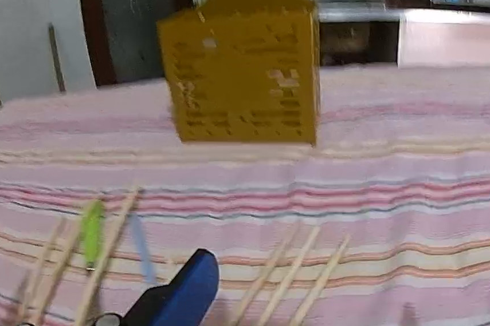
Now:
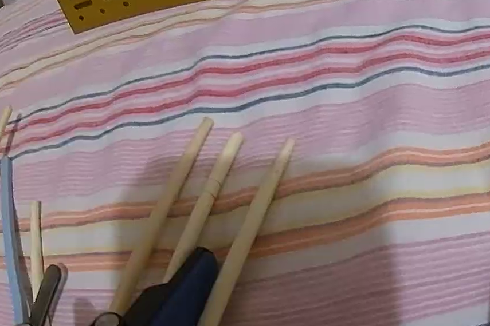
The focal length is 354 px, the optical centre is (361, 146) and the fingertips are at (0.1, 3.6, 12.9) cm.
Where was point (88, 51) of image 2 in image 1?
[203, 160]
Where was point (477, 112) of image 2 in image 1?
[455, 228]
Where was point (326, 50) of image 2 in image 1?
[372, 189]
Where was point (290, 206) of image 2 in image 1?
[347, 266]
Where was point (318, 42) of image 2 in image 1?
[367, 184]
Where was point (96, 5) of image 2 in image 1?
[205, 127]
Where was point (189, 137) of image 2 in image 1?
[288, 227]
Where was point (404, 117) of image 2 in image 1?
[413, 227]
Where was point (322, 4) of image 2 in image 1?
[369, 160]
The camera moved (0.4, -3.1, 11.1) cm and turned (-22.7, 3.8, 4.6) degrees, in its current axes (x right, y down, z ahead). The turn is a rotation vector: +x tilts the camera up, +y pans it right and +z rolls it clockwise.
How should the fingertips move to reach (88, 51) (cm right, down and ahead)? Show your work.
Same point in image 1: (203, 160)
Lens distortion: too large to triangulate
Depth ≈ 17.6 cm
Right of the camera ≈ -18.1 cm
Down from the camera ≈ -6.3 cm
From the fingertips = (right, down, depth) − fingertips = (-18.1, -6.3, 17.6) − (0.1, 3.6, 12.9) = (-18.2, -9.9, 4.7) cm
Between the fingers? no
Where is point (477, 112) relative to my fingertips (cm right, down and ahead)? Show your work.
Same point in image 1: (455, 228)
Lens distortion: small
With the camera's turn undone = (455, 228) rotated by (22.7, -3.8, -4.6) degrees = (430, 79)
Parallax in x = 430 − 477 = -47 px
Pixels from centre = 430 − 361 = 69 px
Depth = (focal length × move right − pixels from centre × move ahead) ÷ parallax = (354 × 0.4 − 69 × 11.1) ÷ (-47) = (141.6 − 765.9) ÷ (-47) = -624.3 ÷ (-47) = 13.3 cm
Right of the camera = (x − centre x) × depth ÷ focal length = (477 − 361) × 13.3 ÷ 354 = 4.4 cm
Down from the camera = (y − centre y) × depth ÷ focal length = (112 − 146) × 13.3 ÷ 354 = -1.3 cm
From the fingertips = (right, down, depth) − fingertips = (4.4, -1.3, 13.3) − (0.1, 3.6, 12.9) = (4.3, -4.9, 0.4) cm
Between the fingers? no
